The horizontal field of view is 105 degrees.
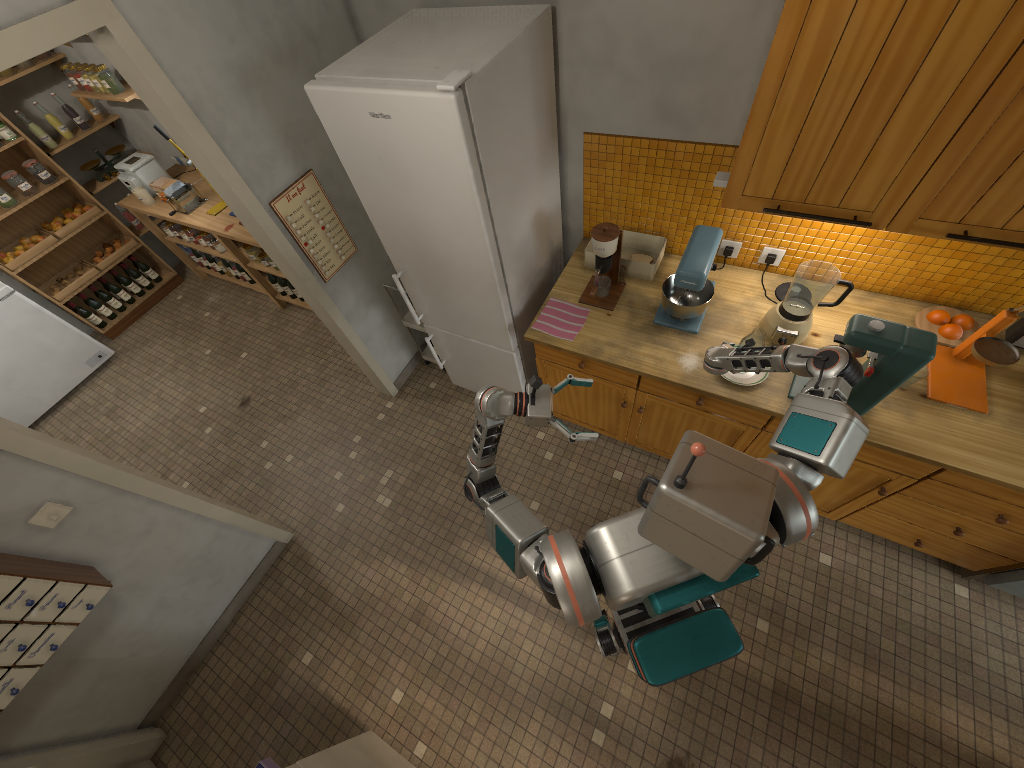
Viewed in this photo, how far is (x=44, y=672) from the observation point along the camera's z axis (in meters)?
1.496

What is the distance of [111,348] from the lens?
142.50 inches

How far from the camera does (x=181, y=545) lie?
1812 millimetres

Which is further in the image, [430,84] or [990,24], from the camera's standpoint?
[430,84]

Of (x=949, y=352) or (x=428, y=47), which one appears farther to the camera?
(x=949, y=352)

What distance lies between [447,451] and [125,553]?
151.3 centimetres

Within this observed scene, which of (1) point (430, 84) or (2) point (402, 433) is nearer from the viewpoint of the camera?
(1) point (430, 84)

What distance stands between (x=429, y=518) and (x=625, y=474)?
46.34 inches

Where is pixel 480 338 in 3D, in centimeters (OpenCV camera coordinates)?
(-16.5, -23.9, 207.7)

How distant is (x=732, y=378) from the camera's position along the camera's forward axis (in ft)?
4.985

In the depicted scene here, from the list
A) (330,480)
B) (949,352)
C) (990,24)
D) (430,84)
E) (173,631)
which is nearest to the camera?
(990,24)

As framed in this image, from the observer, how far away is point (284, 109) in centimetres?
161.8

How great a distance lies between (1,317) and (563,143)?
4.132 metres

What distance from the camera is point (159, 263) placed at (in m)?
3.890

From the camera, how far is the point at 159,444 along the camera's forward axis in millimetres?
2932

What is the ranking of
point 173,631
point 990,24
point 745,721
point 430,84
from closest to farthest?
point 990,24
point 430,84
point 745,721
point 173,631

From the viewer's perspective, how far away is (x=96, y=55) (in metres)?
2.809

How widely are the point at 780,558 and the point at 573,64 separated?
2.392 metres

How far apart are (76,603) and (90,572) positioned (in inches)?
4.93

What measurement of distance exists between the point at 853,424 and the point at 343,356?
3.093 m

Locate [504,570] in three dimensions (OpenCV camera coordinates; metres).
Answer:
(-0.040, 0.999, 2.119)

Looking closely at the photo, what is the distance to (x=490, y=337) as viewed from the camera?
2.021 meters

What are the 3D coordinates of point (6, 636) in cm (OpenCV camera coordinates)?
(-166.2, 83.0, 130.1)
